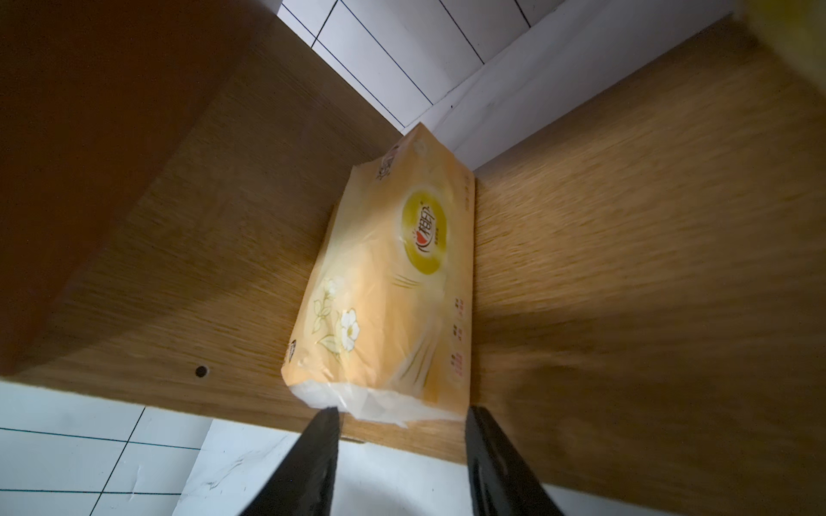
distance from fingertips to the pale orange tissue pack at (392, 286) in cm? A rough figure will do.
4
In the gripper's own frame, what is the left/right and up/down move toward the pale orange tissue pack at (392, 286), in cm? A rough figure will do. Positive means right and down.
[-1, -3]
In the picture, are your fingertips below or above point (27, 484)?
above
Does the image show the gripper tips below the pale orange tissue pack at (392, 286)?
yes
